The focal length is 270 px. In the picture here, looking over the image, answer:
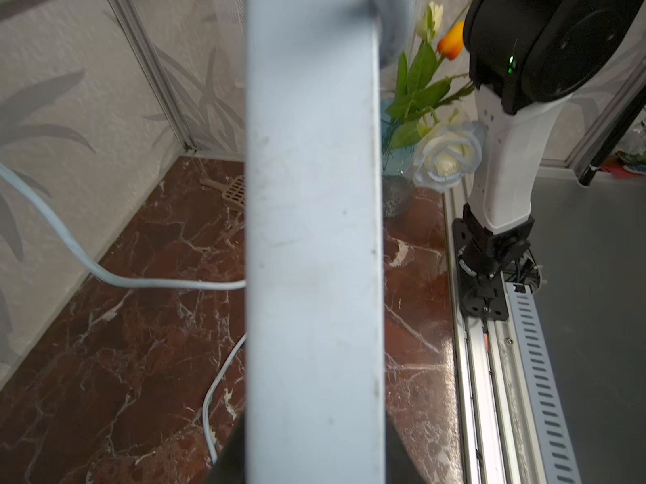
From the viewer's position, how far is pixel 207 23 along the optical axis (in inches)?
23.01

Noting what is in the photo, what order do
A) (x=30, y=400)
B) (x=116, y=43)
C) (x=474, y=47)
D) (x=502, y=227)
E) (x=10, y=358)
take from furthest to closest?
(x=116, y=43), (x=10, y=358), (x=30, y=400), (x=502, y=227), (x=474, y=47)

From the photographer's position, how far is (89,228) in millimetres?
577

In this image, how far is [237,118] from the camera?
750 mm

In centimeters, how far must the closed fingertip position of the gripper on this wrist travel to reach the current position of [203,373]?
41.1

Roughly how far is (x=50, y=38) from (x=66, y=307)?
46.1 centimetres

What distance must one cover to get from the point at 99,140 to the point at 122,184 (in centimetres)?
10.2

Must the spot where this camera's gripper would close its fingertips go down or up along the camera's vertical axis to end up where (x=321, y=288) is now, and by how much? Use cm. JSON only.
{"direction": "up", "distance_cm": 4.2}

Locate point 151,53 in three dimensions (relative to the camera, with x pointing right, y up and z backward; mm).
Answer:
(-415, 426, -640)

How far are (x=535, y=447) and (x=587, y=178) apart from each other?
550 mm

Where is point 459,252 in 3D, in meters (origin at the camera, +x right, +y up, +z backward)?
(0.255, -0.018, -0.516)

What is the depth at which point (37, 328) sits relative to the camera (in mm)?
488

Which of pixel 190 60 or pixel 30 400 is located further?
pixel 190 60

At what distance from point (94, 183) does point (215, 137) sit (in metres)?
0.342

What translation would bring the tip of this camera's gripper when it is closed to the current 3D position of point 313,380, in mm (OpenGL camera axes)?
(0, 25, 43)

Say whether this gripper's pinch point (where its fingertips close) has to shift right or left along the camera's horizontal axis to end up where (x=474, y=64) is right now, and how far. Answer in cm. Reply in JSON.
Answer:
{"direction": "right", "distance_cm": 14.1}

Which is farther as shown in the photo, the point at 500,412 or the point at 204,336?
the point at 204,336

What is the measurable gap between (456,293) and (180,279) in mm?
519

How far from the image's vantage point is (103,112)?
580 millimetres

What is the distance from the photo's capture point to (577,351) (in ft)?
1.394

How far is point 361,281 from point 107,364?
1.856ft

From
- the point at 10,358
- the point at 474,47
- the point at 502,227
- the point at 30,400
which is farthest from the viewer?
the point at 10,358

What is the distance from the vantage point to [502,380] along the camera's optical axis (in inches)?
16.01

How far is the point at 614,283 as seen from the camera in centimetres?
48.4

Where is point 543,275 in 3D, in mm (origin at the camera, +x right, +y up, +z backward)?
(395, -56, -498)

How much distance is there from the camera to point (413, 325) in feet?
1.507
